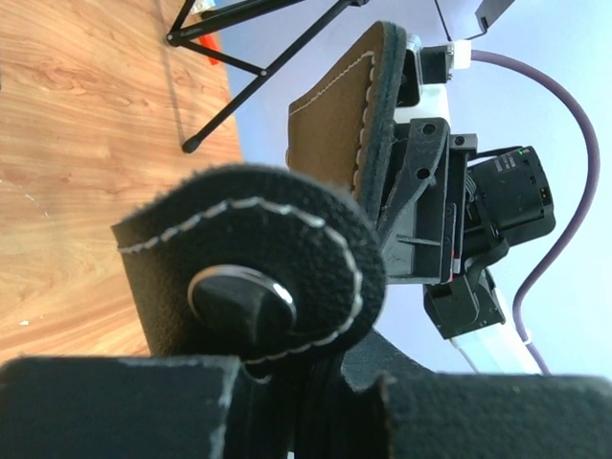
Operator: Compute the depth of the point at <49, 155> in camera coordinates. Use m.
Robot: Seen from the camera, the point at <49, 155> lies at a depth of 0.396 meters.
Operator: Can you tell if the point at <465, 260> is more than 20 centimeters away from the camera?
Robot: Yes
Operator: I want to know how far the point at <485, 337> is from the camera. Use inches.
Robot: Looking through the camera, the point at <485, 337> is about 14.7 inches away.
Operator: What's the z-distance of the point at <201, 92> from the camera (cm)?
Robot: The z-distance from the camera to the point at <201, 92> is 69.0 centimeters.
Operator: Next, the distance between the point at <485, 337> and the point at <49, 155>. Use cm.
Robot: The straight-line distance between the point at <485, 337> and the point at <49, 155> is 44.2 centimeters.
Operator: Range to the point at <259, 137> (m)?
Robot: From where the picture was taken, the point at <259, 137> is about 0.820 meters away.
